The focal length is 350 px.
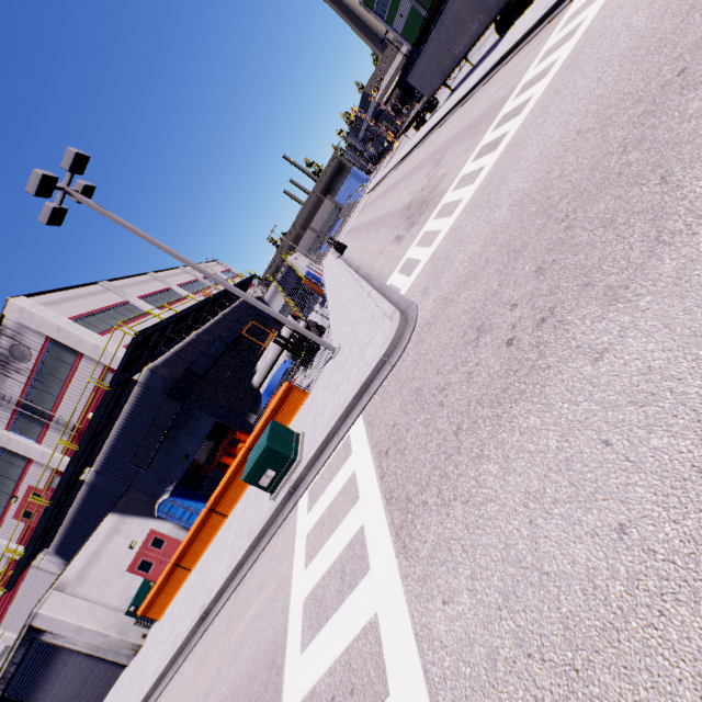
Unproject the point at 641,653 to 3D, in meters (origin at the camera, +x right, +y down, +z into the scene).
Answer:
(1.75, 1.82, 2.11)

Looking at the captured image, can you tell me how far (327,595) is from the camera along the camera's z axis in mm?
5445

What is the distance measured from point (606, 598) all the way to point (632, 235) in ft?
11.8

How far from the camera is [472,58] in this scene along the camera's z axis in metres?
29.5

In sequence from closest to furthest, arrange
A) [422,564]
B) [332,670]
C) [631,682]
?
[631,682], [422,564], [332,670]

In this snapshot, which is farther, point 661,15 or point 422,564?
point 661,15

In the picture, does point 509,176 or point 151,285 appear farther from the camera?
point 151,285

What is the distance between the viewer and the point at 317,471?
8656mm

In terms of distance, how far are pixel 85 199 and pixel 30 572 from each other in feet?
91.4

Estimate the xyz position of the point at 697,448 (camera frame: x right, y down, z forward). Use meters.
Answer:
(2.36, 0.66, 2.40)

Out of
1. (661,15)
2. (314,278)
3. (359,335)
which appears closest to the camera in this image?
(661,15)

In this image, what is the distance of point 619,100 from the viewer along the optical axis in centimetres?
561

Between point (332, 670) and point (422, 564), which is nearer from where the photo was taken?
point (422, 564)

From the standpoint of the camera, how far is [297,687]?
487 centimetres

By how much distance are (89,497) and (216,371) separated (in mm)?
11220

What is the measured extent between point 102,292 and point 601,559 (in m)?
31.3

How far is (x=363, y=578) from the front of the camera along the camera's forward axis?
4.87m

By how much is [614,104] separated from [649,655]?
7.23 meters

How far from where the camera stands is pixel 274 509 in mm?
9359

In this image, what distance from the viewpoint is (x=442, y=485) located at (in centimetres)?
446

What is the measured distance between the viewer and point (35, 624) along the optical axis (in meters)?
15.4

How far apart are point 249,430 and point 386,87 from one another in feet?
264

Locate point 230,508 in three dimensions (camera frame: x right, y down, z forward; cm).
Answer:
(-496, 650, 1450)
